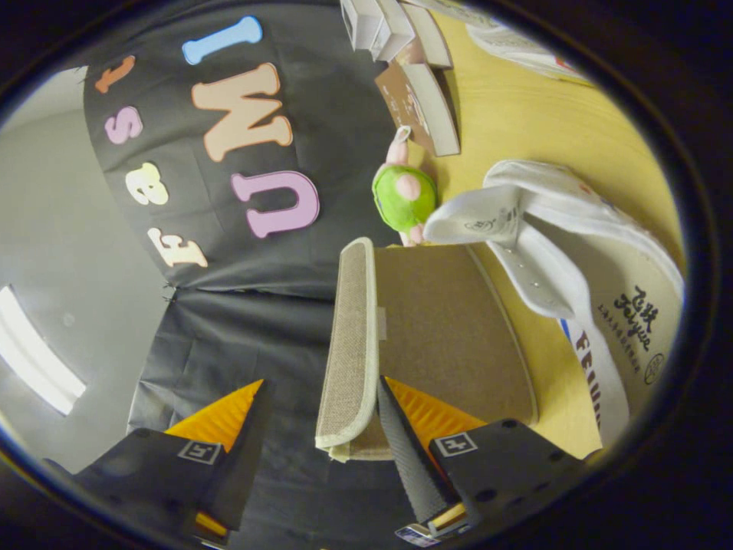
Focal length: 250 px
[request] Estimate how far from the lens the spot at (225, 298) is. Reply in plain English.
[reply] I'd estimate 124.6 centimeters.
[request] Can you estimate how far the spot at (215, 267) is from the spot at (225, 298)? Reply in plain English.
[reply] It comes to 21.4 centimeters.
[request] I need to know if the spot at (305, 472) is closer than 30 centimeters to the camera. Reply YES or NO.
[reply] NO
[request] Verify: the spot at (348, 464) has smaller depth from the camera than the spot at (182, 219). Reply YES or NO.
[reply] YES
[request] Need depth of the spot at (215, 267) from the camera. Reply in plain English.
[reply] 117.0 centimeters from the camera.
